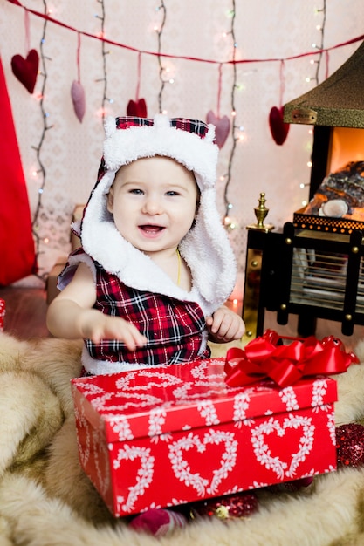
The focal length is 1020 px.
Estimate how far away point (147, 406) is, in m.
1.044
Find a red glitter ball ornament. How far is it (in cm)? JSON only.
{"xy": [227, 507], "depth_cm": 109.5}
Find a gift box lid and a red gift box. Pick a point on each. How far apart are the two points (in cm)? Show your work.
Gift box lid: at (187, 398), depth ≈ 106.7 cm
Red gift box: at (197, 434), depth ≈ 105.9 cm
Gap across the image ≈ 3.9 cm
Depth gap = 106.7 - 105.9 = 0.8 cm
Total distance = √(gap across the image² + depth gap²) = √(3.9² + 0.8²) = 4.0 cm
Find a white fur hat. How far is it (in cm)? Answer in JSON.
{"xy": [207, 222], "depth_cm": 131.5}
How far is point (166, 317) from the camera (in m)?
1.277
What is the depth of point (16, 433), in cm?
120.0
